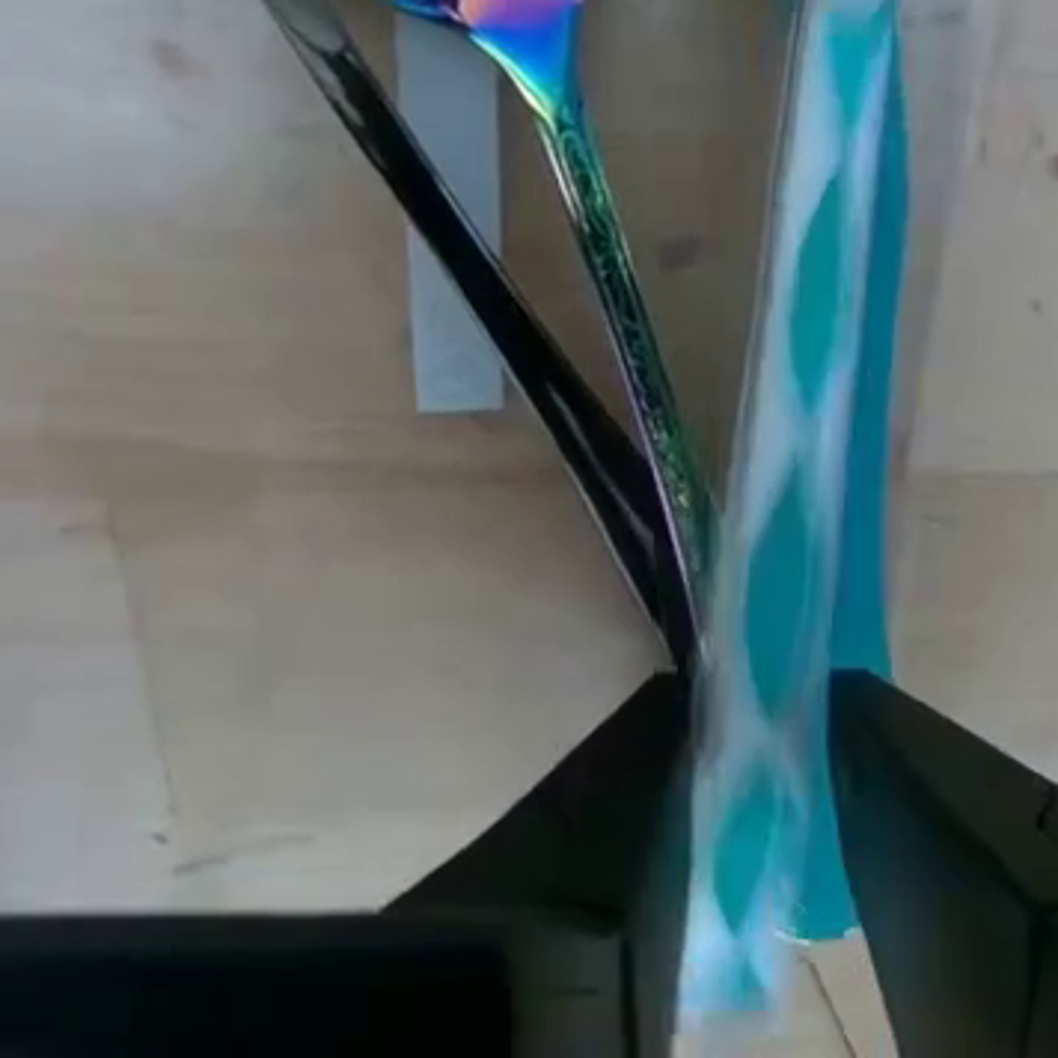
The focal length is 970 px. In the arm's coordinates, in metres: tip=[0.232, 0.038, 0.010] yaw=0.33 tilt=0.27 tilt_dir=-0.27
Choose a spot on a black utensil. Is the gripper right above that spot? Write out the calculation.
Black utensil: at (491, 313)
Going straight down, the gripper lands at: (750, 700)
Gap right in the picture ~ -0.025 m
Gap up in the picture ~ 0.042 m
Picture right, in the arm's axes = (cos(yaw), sin(yaw)) = (cos(0.33), sin(0.33)) = (0.946, 0.324)
Picture up, in the arm's axes = (-sin(yaw), cos(yaw)) = (-0.324, 0.946)
Move = gap right * picture right + gap up * picture up = -0.025 * (0.946, 0.324) + 0.042 * (-0.324, 0.946) = (-0.037, 0.032) m
Target = tip + move = (0.232, 0.038) + (-0.037, 0.032) = (0.195, 0.070) m
Length of the move = sqrt((-0.037)**2 + 0.032**2) = 0.049 m
Lined up (within 0.02 m)? 0.049 >= 0.02, so no
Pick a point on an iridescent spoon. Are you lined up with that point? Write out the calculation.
Iridescent spoon: at (598, 260)
Going straight down, the gripper lands at: (750, 700)
Gap right in the picture ~ -0.014 m
Gap up in the picture ~ 0.047 m
Picture right, in the arm's axes = (cos(yaw), sin(yaw)) = (cos(0.33), sin(0.33)) = (0.946, 0.324)
Picture up, in the arm's axes = (-sin(yaw), cos(yaw)) = (-0.324, 0.946)
Move = gap right * picture right + gap up * picture up = -0.014 * (0.946, 0.324) + 0.047 * (-0.324, 0.946) = (-0.028, 0.040) m
Target = tip + move = (0.232, 0.038) + (-0.028, 0.040) = (0.204, 0.078) m
Length of the move = sqrt((-0.028)**2 + 0.040**2) = 0.049 m
Lined up (within 0.02 m)? 0.049 >= 0.02, so no
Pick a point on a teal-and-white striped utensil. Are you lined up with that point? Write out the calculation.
Teal-and-white striped utensil: at (789, 435)
Going straight down, the gripper lands at: (750, 700)
Gap right in the picture ~ 0.004 m
Gap up in the picture ~ 0.030 m
Picture right, in the arm's axes = (cos(yaw), sin(yaw)) = (cos(0.33), sin(0.33)) = (0.946, 0.324)
Picture up, in the arm's axes = (-sin(yaw), cos(yaw)) = (-0.324, 0.946)
Move = gap right * picture right + gap up * picture up = 0.004 * (0.946, 0.324) + 0.030 * (-0.324, 0.946) = (-0.006, 0.030) m
Target = tip + move = (0.232, 0.038) + (-0.006, 0.030) = (0.226, 0.068) m
Length of the move = sqrt((-0.006)**2 + 0.030**2) = 0.031 m
Lined up (within 0.02 m)? 0.031 >= 0.02, so no
